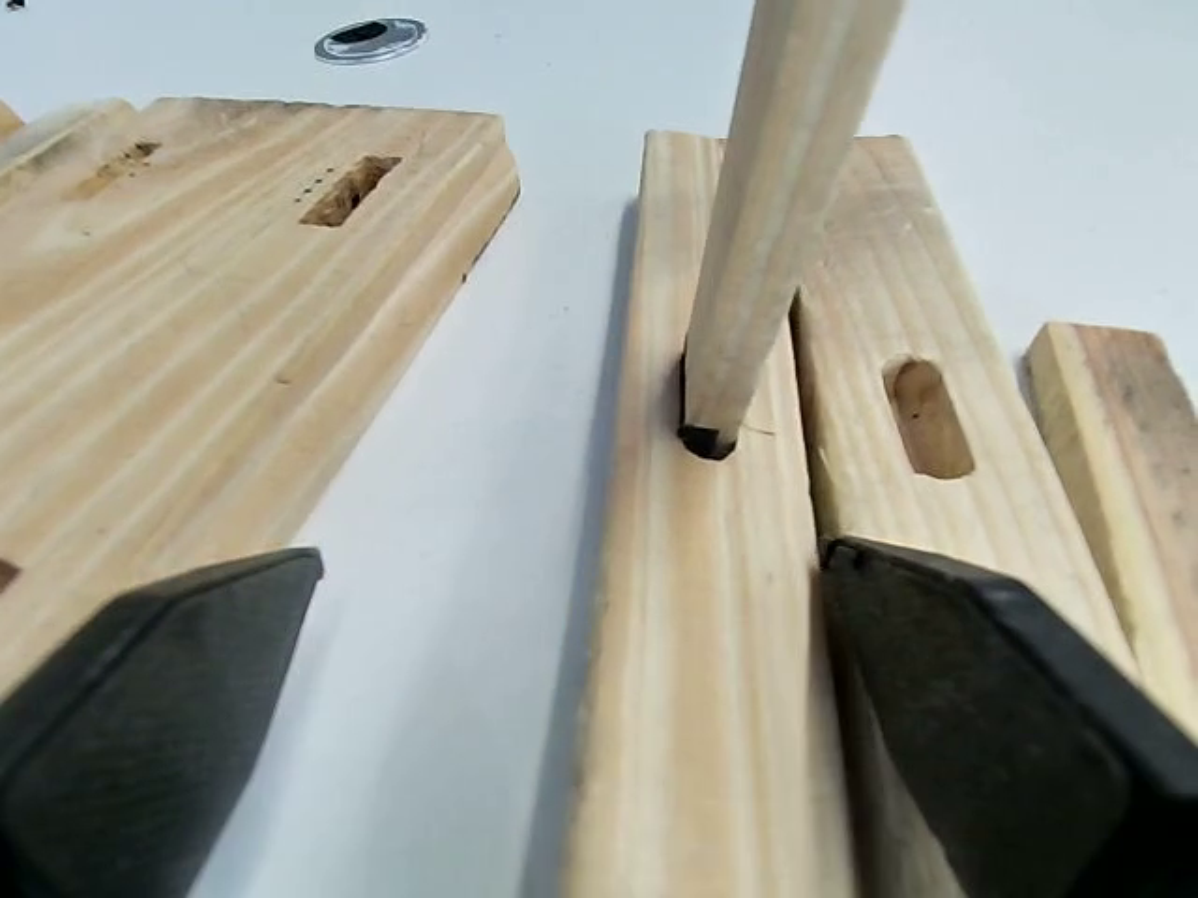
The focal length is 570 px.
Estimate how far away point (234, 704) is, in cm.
7.7
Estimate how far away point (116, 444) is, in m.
0.12
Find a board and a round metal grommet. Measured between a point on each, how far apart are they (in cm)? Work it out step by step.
Board: at (231, 272), depth ≈ 15.1 cm
Round metal grommet: at (380, 38), depth ≈ 29.4 cm
Gap across the image ≈ 17.6 cm
Depth gap = 29.4 - 15.1 = 14.3 cm
Straight-line distance = √(gap across the image² + depth gap²) = √(17.6² + 14.3²) = 22.7 cm
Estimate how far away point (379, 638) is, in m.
0.11
